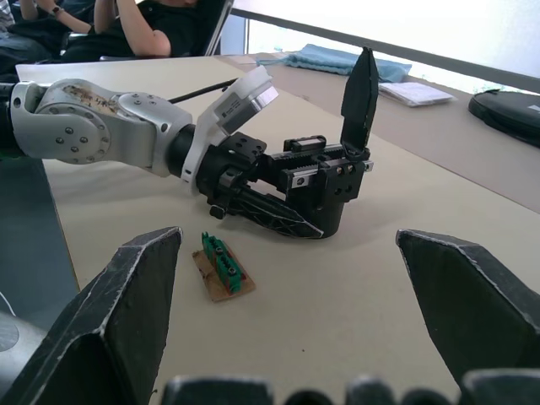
How much jaw opening does the small green ribbed block located at (x=225, y=266) require? I need it in mm.
The small green ribbed block located at (x=225, y=266): about 14 millimeters.

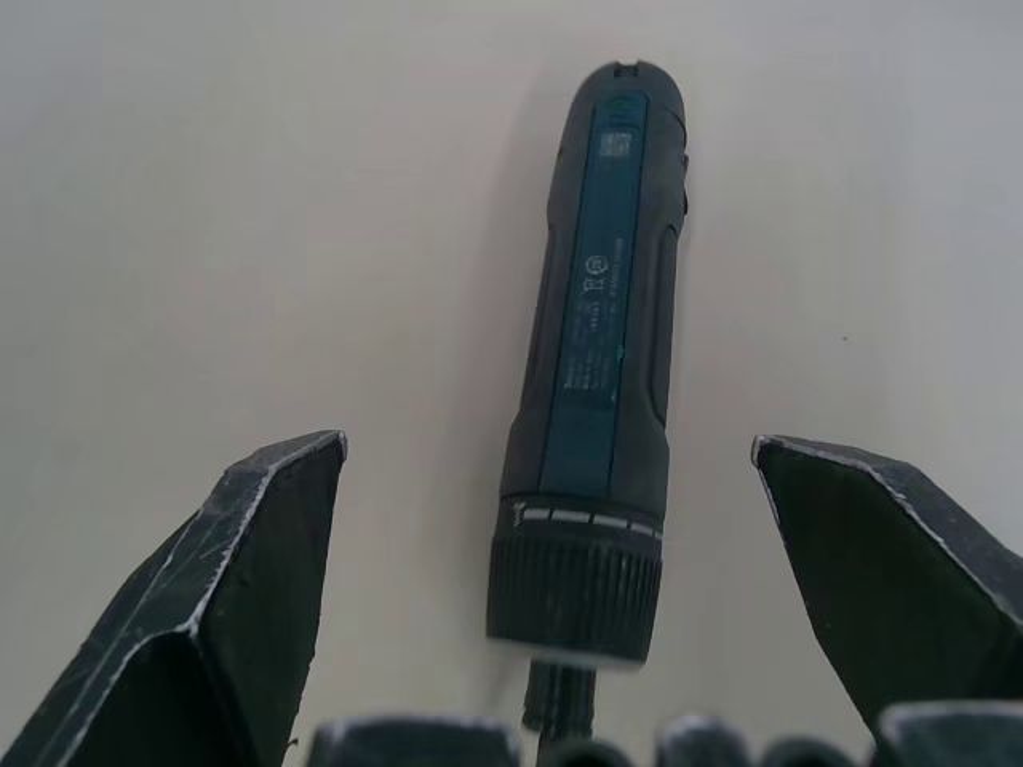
How much jaw opening does the thick matte-black cylindrical electric screwdriver located at (x=584, y=483) require? I need it in mm.
The thick matte-black cylindrical electric screwdriver located at (x=584, y=483): about 32 millimeters.

